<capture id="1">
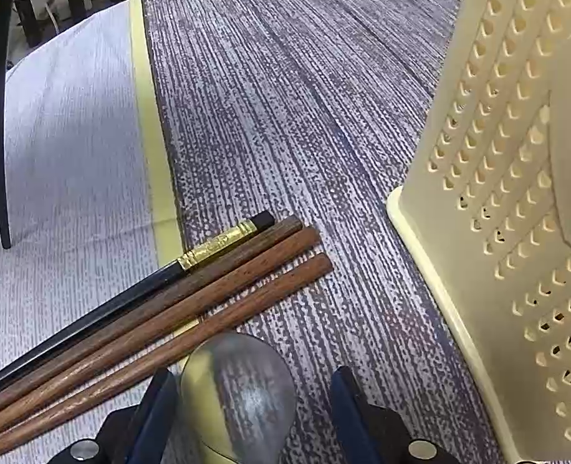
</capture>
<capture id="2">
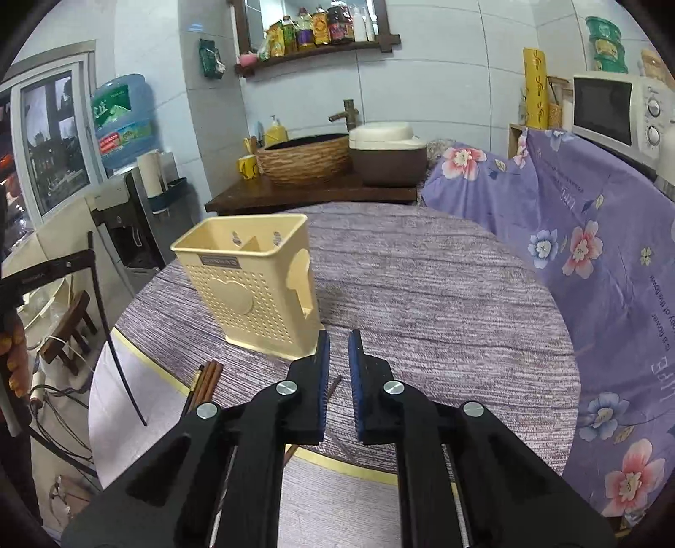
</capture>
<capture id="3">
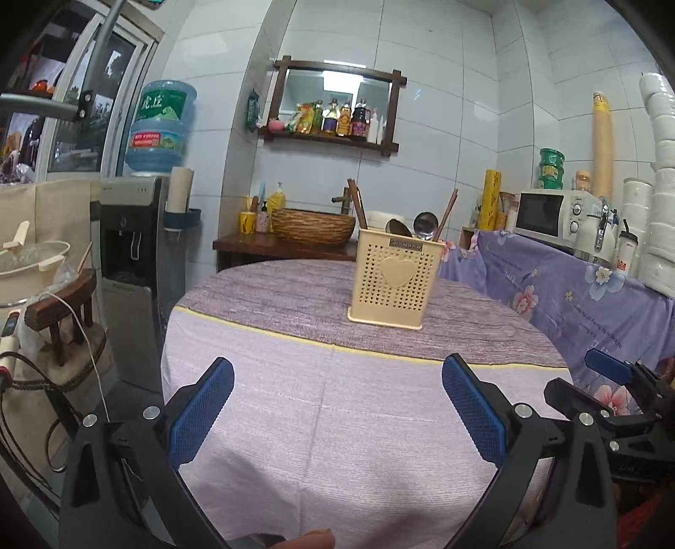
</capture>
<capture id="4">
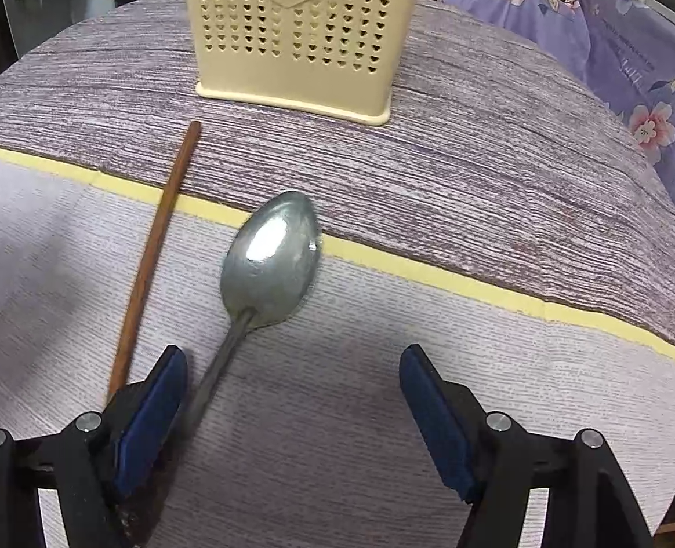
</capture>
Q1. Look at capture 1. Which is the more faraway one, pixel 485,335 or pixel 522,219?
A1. Pixel 485,335

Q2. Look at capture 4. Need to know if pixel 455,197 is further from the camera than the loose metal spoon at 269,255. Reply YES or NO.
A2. YES

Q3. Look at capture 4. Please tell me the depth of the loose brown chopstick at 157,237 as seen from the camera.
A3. Approx. 13.8 cm

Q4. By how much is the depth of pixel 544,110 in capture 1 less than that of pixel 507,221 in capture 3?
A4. 107.5 cm

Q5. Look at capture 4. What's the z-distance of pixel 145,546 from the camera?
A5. Approx. 7.9 cm

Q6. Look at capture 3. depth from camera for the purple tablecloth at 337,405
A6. Approx. 23.8 cm

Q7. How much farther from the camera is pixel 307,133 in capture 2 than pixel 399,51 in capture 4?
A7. 93.6 cm

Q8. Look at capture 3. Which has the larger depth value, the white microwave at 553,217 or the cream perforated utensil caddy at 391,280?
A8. The white microwave

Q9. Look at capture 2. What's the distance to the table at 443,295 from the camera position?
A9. Approx. 34.5 cm

